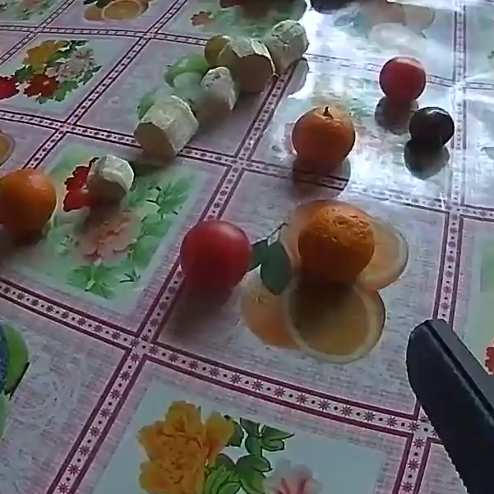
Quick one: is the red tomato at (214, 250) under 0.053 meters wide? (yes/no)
yes
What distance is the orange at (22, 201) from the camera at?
Approximately 0.253 meters.
